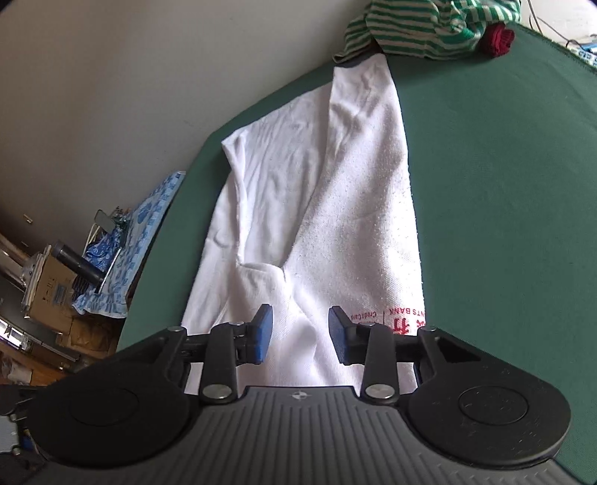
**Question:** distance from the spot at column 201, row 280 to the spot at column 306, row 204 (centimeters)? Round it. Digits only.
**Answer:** 14

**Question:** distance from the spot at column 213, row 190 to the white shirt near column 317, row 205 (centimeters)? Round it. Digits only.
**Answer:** 26

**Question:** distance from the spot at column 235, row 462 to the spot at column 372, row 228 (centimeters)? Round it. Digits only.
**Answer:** 18

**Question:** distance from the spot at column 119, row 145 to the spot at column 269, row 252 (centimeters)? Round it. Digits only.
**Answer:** 82

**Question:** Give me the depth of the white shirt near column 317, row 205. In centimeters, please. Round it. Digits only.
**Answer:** 25

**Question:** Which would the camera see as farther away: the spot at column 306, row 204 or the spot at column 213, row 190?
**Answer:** spot at column 213, row 190

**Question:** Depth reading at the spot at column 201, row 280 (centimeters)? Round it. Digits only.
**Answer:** 29

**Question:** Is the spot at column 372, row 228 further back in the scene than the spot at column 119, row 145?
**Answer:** No.

